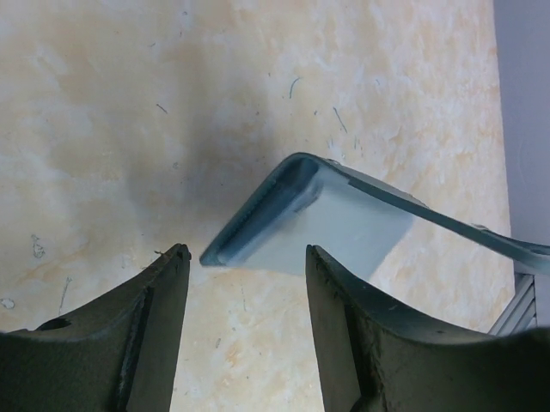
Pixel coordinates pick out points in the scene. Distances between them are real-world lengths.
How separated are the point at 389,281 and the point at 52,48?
31.8 cm

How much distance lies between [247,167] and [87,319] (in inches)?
6.68

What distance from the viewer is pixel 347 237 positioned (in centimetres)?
19.0

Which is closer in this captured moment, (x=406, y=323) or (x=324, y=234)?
(x=406, y=323)

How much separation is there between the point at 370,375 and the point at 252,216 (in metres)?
0.106

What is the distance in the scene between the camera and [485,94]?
0.507m

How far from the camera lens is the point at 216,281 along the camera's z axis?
0.220 m

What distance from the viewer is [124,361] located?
0.225 ft

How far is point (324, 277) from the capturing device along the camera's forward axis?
0.114m

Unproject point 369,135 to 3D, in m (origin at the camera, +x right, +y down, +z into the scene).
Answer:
(0.081, -0.061, 0.326)

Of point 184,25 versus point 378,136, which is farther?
point 378,136

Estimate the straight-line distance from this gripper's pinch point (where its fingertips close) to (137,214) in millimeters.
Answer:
71

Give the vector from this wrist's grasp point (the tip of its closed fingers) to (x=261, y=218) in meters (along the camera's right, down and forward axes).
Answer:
(0.005, -0.014, 0.020)

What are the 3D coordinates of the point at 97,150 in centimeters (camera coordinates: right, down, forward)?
(-8.5, -2.6, 17.0)

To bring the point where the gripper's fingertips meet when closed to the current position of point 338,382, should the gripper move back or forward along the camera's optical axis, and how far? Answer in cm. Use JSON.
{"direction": "back", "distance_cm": 5.1}

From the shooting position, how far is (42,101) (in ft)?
0.505

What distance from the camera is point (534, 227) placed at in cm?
63.6

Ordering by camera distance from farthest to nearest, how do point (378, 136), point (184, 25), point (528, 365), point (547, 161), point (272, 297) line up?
point (547, 161) → point (378, 136) → point (272, 297) → point (184, 25) → point (528, 365)

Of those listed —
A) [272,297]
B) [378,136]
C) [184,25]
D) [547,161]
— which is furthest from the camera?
[547,161]

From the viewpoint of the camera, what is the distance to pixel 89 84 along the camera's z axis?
0.167 metres

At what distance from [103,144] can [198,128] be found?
55 mm

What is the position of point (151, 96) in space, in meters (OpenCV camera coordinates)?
(-0.065, -0.057, 0.189)

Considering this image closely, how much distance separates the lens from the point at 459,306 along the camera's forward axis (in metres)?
0.465

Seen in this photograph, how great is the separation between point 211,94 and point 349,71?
13.9cm

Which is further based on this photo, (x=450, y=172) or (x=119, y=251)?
(x=450, y=172)

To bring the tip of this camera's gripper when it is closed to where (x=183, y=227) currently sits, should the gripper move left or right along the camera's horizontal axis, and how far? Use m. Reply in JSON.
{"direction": "left", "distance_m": 0.040}

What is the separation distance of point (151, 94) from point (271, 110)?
0.085 meters
